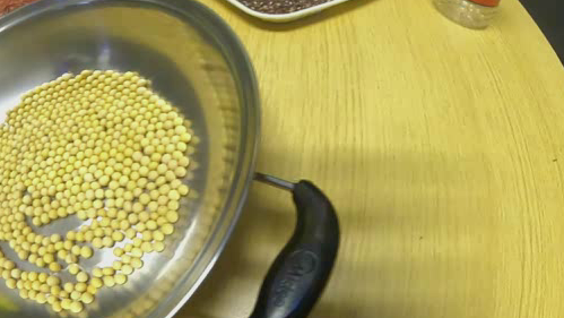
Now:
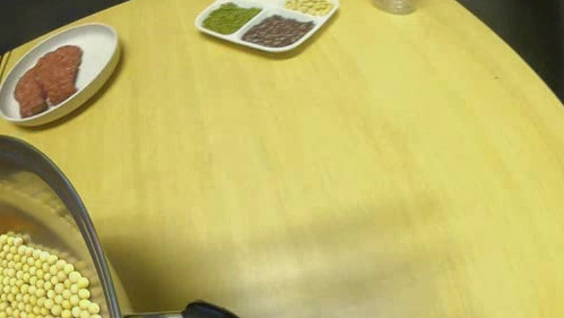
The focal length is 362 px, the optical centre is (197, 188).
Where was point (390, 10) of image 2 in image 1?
[452, 17]
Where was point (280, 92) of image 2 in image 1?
hidden
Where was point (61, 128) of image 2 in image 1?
hidden
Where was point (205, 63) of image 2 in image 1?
hidden
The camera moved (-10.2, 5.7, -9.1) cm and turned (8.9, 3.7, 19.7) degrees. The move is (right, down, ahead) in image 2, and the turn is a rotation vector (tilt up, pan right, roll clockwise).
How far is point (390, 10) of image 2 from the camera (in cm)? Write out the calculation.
In image 1: (452, 17)
Lens distortion: too large to triangulate
Depth by eye ~ 36.2 cm
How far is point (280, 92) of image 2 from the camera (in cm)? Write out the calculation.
In image 1: hidden, so can't triangulate
Depth by eye ~ 35.0 cm
